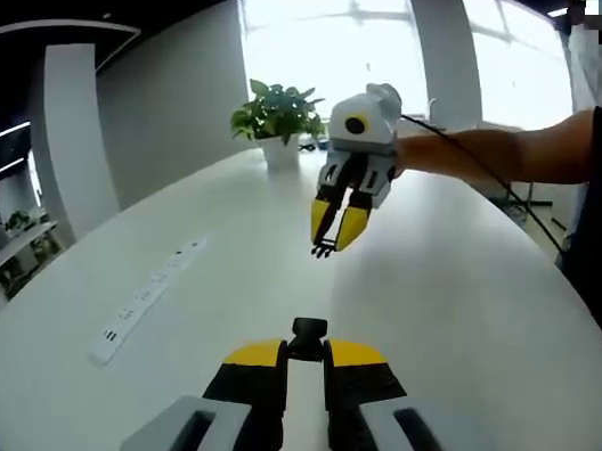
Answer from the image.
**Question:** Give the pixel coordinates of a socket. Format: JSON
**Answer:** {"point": [308, 336]}

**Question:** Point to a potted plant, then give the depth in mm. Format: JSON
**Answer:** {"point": [281, 119], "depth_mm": 786}

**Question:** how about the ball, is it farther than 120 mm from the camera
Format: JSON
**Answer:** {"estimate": null}

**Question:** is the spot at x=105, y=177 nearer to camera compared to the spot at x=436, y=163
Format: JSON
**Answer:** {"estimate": false}

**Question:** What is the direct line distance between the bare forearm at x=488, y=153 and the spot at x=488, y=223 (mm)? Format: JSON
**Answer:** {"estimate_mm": 161}

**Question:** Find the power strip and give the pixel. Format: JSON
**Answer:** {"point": [148, 297]}

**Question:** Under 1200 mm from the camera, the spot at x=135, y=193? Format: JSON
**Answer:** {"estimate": false}

